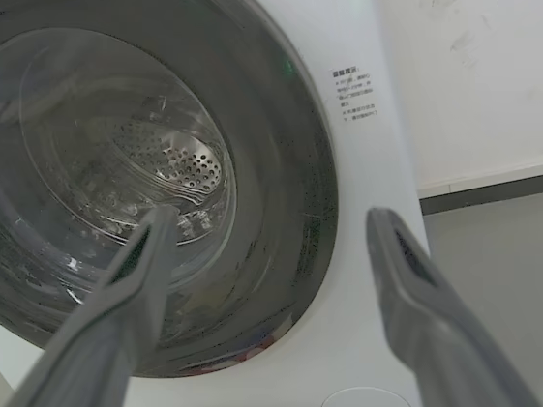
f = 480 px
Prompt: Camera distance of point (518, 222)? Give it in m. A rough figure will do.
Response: 1.00 metres

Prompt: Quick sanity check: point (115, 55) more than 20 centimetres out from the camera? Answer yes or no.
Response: yes

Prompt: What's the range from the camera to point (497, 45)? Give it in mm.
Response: 935 millimetres

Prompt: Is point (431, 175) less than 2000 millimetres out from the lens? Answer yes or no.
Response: yes

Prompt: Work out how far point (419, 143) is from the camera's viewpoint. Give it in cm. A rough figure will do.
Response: 104 centimetres

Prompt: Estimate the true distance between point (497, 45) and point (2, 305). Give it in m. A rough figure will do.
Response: 0.96 metres

